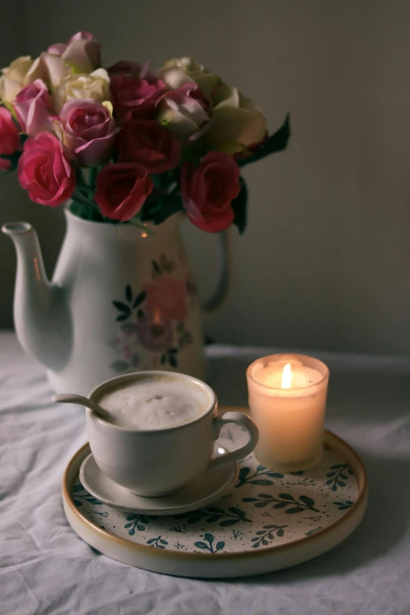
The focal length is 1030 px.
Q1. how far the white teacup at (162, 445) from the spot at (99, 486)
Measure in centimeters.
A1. roughly 8.3 centimeters

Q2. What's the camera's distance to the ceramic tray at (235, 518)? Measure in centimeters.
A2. roughly 73.4 centimeters

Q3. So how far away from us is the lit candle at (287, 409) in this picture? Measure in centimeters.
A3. roughly 78.8 centimeters

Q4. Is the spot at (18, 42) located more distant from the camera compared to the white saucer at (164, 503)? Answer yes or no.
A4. yes

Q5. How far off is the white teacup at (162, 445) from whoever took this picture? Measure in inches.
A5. roughly 27.6 inches

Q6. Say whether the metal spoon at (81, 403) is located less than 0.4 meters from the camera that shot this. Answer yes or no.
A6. no

